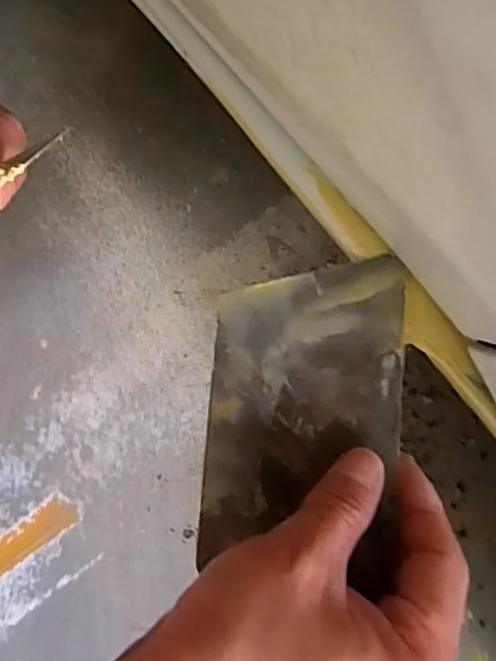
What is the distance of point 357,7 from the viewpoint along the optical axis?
0.471ft

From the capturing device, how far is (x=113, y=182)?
504mm

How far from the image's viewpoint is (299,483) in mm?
235

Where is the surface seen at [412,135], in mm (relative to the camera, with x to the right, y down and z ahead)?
(40, -49, 156)

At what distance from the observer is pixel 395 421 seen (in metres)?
0.235

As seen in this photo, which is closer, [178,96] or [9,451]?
[9,451]

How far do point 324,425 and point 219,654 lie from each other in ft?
0.313

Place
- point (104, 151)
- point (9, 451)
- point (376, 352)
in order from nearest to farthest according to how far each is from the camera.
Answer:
point (376, 352)
point (9, 451)
point (104, 151)

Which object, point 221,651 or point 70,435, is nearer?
point 221,651

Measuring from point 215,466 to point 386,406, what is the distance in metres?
0.072

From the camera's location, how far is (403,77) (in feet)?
0.478

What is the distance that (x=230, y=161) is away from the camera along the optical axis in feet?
1.680

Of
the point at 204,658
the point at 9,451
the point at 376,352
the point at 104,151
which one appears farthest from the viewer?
the point at 104,151

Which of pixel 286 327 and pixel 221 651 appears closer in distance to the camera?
pixel 221 651

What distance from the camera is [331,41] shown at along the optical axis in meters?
0.158

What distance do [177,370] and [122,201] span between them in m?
0.157

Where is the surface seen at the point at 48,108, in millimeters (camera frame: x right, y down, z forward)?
(-184, -203, 512)

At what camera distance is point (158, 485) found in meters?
0.456

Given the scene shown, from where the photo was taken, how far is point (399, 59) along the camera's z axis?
0.143 metres

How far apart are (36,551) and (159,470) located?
0.381ft

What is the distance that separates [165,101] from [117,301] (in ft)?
0.624

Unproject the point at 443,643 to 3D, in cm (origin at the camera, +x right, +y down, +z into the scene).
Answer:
(5.9, 9.7, 18.8)

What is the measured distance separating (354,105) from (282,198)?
338 mm
